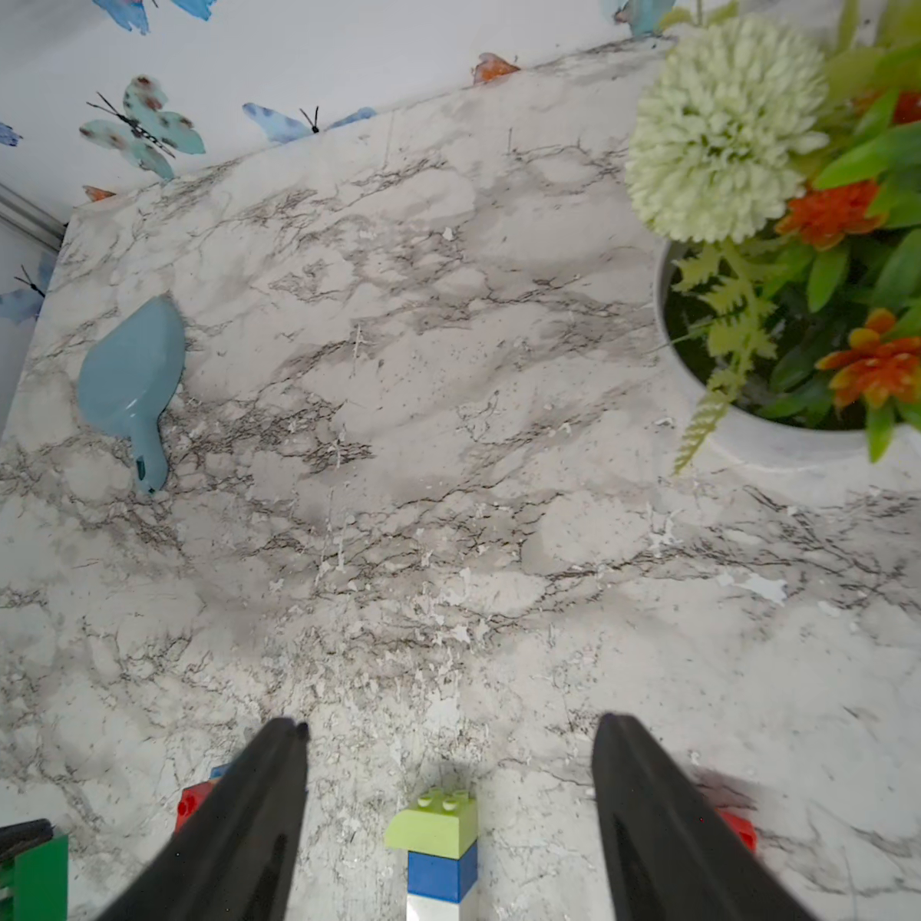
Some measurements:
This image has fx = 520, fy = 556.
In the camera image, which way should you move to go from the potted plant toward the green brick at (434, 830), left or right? left
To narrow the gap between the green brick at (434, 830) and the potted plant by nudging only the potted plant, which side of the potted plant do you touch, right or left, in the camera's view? right
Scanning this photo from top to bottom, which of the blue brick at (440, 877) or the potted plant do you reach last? the blue brick
